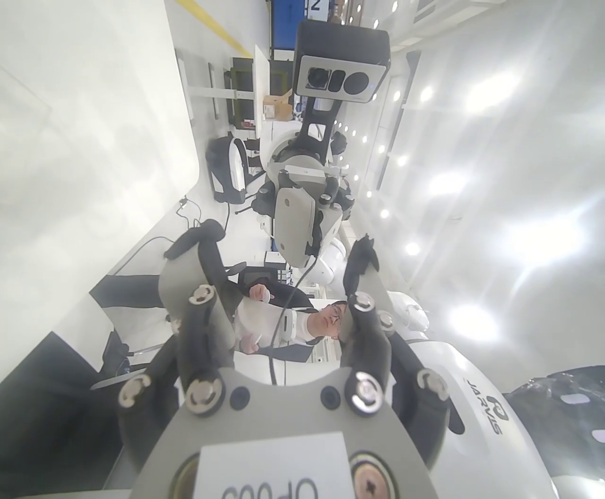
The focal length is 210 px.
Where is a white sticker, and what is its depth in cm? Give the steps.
Location: (309, 467)
Edge pixels: (199, 465), (349, 465)
Span in pixels = 349 − 199 = 150 px
Actual span ≈ 3.4 cm
Distance from the camera = focal length × actual span ÷ span in pixels = 210 × 3.4 ÷ 150 = 4.8 cm
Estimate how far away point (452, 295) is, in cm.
394.0
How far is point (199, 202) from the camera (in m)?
2.048
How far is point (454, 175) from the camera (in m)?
3.992
